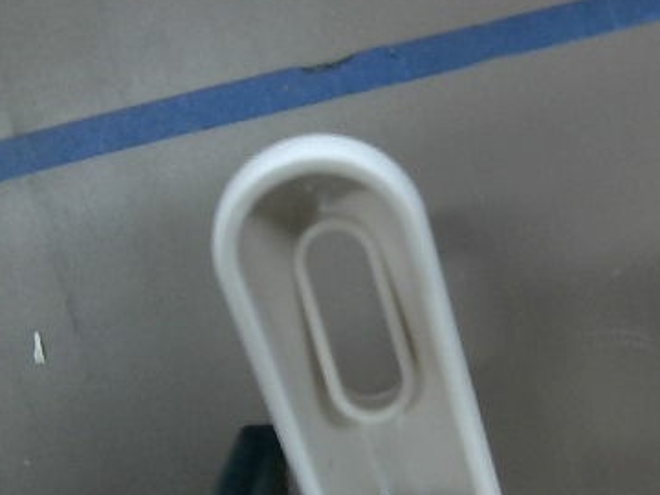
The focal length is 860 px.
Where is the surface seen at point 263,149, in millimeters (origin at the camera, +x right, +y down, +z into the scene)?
(-17, -25, 221)

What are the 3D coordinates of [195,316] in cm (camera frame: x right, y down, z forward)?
(-3.4, 1.8, 22.5)

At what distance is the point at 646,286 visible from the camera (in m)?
0.21

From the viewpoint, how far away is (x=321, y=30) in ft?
0.71

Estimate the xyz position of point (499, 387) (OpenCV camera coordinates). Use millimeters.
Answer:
(44, 36, 218)

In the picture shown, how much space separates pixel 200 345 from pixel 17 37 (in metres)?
0.09

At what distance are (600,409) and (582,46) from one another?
0.09m

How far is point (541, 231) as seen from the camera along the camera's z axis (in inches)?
8.45

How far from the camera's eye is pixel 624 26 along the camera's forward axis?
0.688 feet

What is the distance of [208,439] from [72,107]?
9.1 cm

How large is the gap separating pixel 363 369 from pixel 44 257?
8.6 centimetres

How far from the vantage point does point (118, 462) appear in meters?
0.23

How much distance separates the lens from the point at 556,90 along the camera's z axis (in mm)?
212

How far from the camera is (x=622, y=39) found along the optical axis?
0.689 feet

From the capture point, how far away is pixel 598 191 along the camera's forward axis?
213 millimetres

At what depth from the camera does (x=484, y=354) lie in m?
0.22

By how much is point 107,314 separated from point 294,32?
0.282 ft

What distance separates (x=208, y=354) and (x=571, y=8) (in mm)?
128
